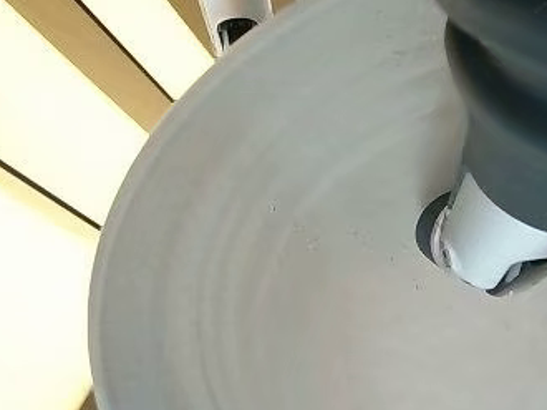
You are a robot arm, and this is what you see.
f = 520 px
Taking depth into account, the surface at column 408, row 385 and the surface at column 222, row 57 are 10.3 centimeters apart.
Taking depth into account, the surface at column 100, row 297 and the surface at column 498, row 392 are 10.5 centimeters apart.
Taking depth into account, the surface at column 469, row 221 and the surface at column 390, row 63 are 3.9 centimeters apart.
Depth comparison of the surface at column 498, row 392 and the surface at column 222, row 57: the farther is the surface at column 498, row 392.
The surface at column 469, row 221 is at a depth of 9.7 centimeters.
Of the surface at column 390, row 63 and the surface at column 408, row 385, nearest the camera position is the surface at column 390, row 63.
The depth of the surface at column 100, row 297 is 13.0 centimeters.
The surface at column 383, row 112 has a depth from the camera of 12.7 centimeters.
